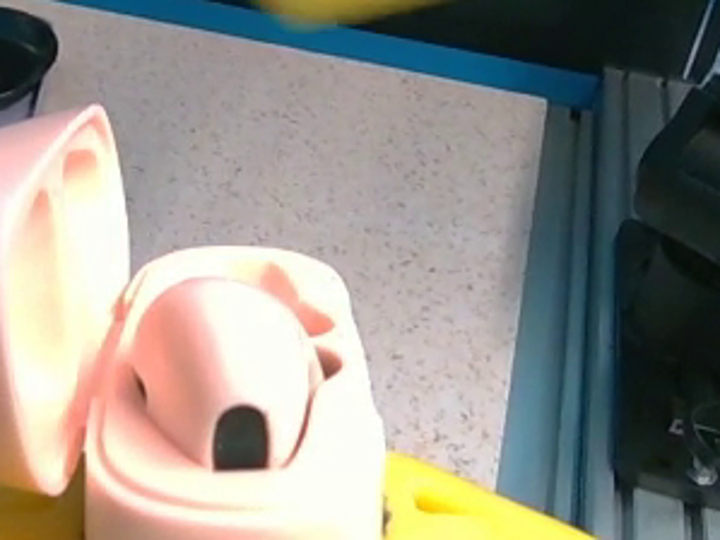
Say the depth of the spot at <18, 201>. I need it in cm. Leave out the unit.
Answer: 5.9
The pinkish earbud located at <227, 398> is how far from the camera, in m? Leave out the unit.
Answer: 0.056
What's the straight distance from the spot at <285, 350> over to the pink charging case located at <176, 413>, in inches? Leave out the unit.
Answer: 0.3
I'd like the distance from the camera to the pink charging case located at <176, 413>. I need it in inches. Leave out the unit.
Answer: 2.3
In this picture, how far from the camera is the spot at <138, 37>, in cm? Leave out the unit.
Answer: 73.3
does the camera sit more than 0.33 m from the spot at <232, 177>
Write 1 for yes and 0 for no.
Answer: 1
